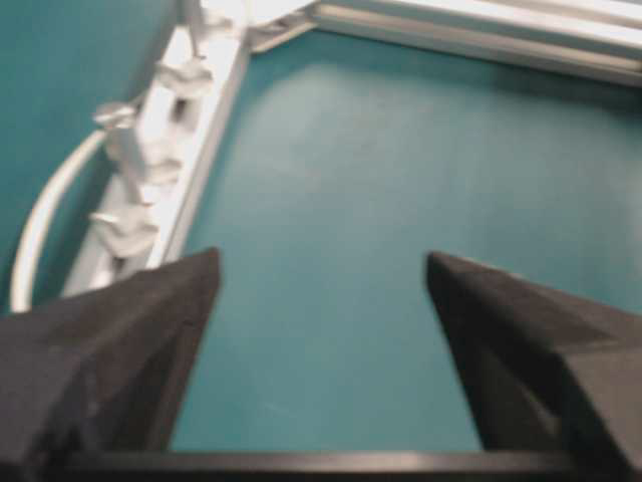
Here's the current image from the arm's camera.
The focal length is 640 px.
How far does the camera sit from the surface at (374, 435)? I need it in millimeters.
253 mm.
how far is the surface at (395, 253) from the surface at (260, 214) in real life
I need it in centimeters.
6.6 cm.
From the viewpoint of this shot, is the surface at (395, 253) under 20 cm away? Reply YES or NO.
NO.
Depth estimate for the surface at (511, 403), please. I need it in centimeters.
12.8 cm.
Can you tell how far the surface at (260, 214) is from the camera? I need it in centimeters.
30.1 cm.
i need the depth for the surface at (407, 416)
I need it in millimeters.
258 mm.
